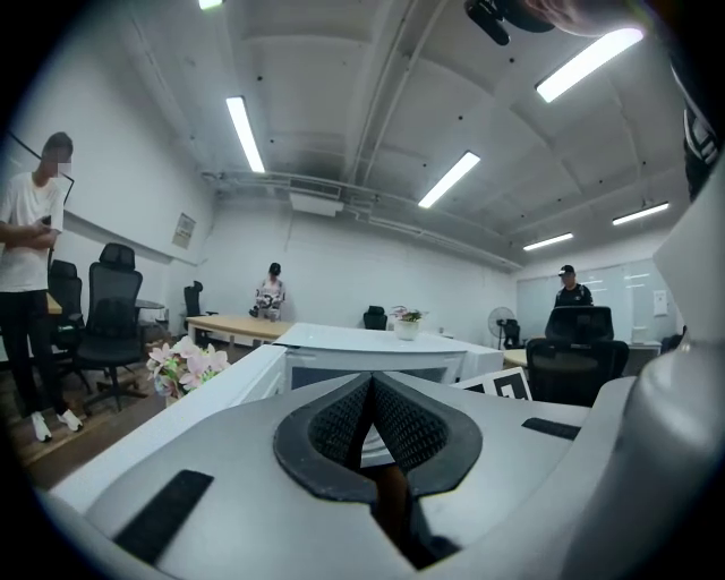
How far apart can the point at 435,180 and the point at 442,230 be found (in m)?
1.408

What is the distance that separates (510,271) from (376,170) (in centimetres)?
516.3

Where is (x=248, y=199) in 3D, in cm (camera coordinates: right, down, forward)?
(-262.9, -202.3, 316.4)

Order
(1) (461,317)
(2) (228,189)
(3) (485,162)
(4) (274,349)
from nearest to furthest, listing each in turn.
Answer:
(4) (274,349) → (3) (485,162) → (2) (228,189) → (1) (461,317)

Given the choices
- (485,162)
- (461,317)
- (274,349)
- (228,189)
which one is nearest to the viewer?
(274,349)

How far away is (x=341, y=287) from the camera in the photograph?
348.2cm

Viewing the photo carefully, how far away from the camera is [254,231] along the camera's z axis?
3.173m

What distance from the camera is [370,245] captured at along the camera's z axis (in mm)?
3695

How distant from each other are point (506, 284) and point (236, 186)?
7.766m

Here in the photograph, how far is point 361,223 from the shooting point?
3693mm

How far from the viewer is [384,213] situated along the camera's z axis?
12.111ft

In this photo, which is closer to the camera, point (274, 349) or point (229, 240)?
point (274, 349)

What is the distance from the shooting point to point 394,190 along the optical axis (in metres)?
3.448

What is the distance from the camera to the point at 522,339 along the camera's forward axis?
390.8 centimetres

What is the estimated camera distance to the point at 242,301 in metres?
3.028

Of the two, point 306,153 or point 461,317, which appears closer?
point 306,153

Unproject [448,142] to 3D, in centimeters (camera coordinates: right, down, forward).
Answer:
(129.5, -232.2, 204.3)

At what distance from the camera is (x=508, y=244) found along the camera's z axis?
466.0 cm

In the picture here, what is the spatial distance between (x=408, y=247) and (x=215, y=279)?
4.315 meters

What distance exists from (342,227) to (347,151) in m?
1.562

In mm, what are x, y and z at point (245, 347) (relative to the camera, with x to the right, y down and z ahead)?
(-2420, 1164, 2946)

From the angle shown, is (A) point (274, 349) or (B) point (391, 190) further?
(B) point (391, 190)

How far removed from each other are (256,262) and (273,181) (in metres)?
1.623
